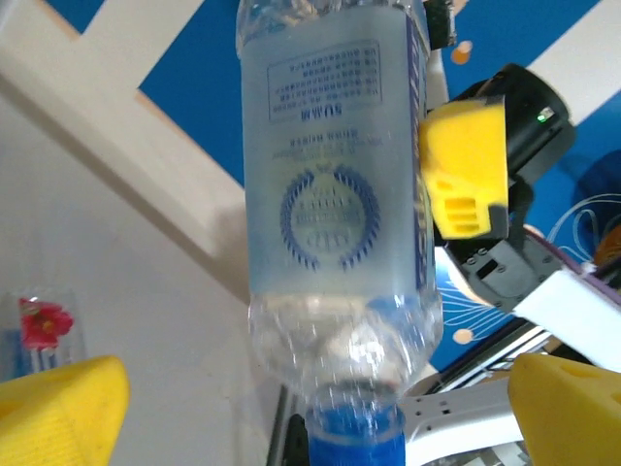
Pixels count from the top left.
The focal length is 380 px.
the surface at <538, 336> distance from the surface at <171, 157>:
68.1 centimeters
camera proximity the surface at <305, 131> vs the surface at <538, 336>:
the surface at <305, 131>
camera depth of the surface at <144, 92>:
61.9 centimeters
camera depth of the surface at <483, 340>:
67.7 centimeters
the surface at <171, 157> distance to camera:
65.3 centimeters
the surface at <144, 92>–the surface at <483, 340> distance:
72.0 centimeters
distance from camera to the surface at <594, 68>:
56.2 centimeters
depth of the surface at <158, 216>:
67.3 centimeters
